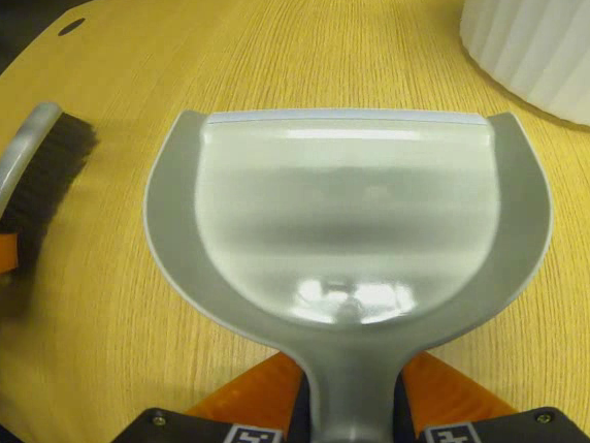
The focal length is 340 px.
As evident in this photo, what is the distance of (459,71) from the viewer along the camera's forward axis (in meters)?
0.23

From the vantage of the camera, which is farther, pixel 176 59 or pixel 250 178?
pixel 176 59

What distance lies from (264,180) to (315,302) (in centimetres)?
7.7

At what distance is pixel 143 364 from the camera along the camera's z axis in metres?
0.17

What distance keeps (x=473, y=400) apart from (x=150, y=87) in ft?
1.08

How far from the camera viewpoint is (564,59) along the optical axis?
0.14 metres

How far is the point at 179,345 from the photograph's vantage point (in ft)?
0.56

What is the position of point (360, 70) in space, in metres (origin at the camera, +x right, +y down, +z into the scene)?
(0.049, -0.137, 0.235)

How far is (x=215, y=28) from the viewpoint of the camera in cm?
28.6

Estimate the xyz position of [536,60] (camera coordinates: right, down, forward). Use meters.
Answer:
(0.160, -0.124, 0.154)

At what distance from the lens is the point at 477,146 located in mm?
165

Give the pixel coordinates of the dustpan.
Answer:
(346, 214)

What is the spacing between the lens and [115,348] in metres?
0.17

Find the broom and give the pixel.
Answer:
(31, 167)

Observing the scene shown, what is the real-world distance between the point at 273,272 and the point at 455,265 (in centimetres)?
9.1

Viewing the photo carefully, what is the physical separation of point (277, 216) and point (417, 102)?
14.3 centimetres

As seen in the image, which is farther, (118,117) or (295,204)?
(118,117)

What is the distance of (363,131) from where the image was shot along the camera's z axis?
0.17 m

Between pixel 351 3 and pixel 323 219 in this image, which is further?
pixel 351 3
